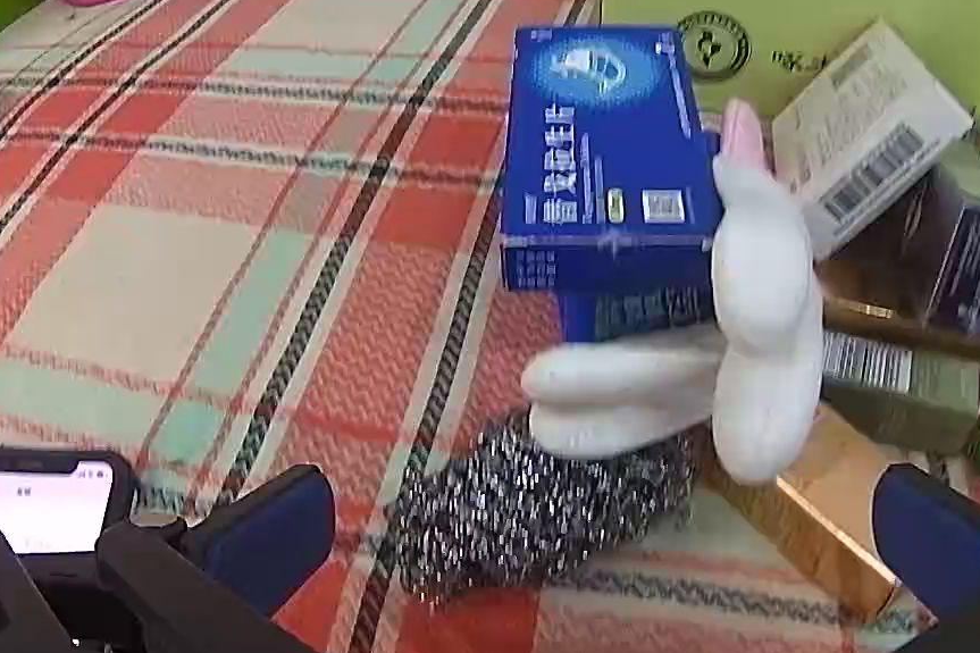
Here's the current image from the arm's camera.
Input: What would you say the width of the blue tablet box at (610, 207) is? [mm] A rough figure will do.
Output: Approximately 56 millimetres.
